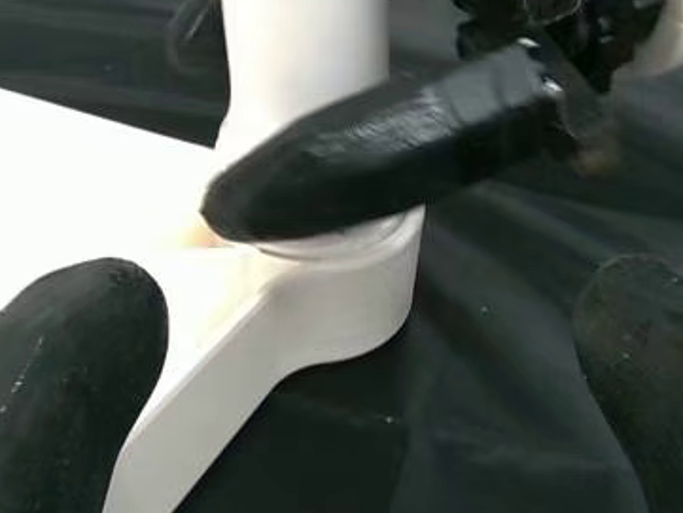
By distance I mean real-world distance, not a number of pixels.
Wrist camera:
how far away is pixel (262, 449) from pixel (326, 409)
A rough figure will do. 0.02 metres
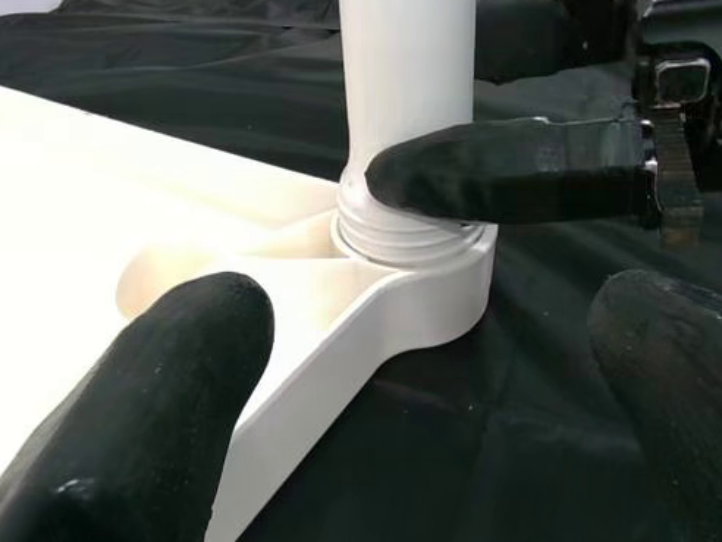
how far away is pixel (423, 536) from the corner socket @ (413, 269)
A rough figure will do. 0.08 metres
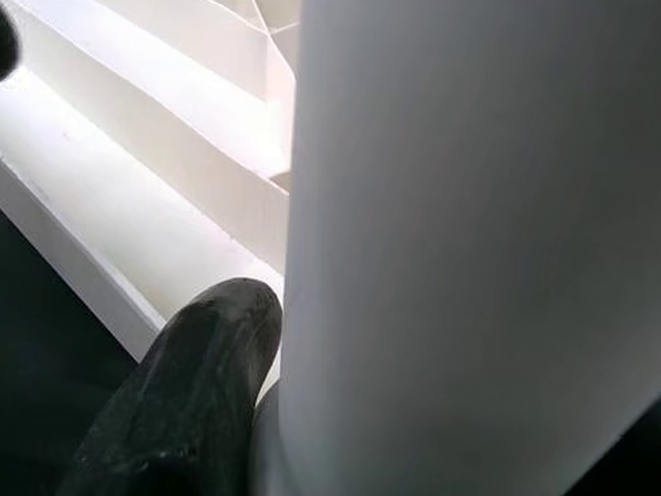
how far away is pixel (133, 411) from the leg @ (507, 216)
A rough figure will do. 0.05 metres
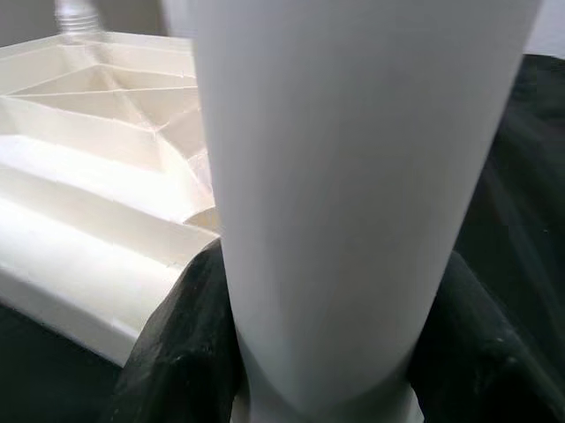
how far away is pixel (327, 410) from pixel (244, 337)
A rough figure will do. 0.02 metres
